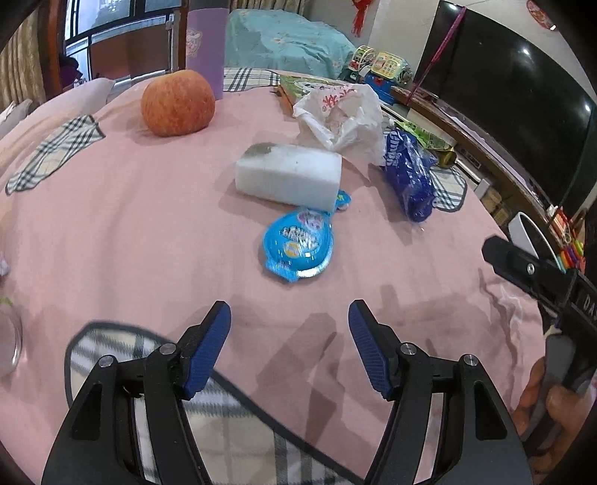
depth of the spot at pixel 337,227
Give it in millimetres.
175
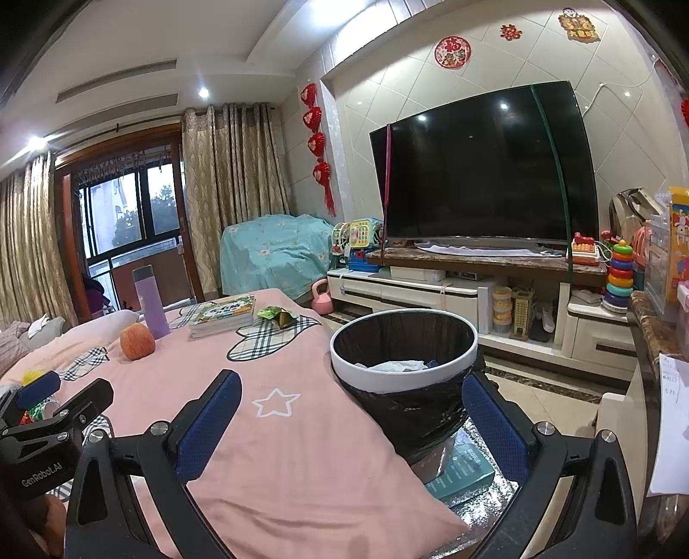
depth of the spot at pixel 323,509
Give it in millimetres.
152
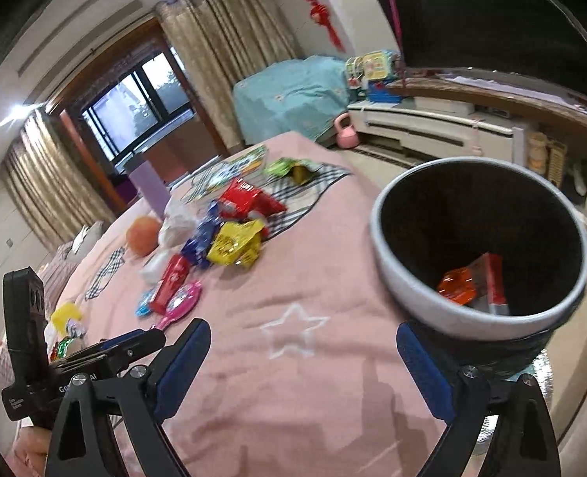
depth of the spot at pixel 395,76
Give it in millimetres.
1078
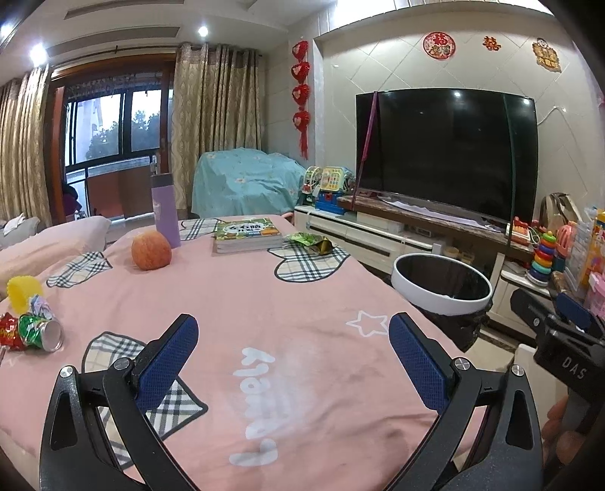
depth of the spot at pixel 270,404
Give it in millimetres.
180
